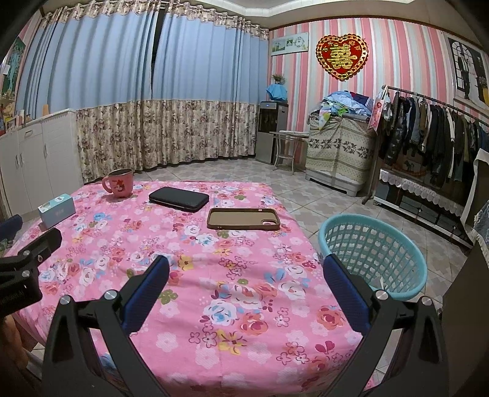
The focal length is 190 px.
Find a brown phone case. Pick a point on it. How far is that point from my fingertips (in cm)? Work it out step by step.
Where the fingertips would meet: at (246, 252), depth ≈ 12.9 cm
Brown phone case: at (221, 218), depth ≈ 39.8 cm
Forward = object depth - fingertip depth = 39.8 - 12.9 = 26.9 cm
Right of the fingertips ≈ -5.1 cm
Down from the fingertips ≈ 0.2 cm
Distance = √(forward² + right² + down²) = √(26.9² + (-5.1)² + 0.2²) = 27.4 cm
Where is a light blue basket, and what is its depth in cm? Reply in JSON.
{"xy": [372, 248], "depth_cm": 37.9}
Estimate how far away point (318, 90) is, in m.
2.270
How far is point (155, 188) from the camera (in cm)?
52.2
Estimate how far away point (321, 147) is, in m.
2.054
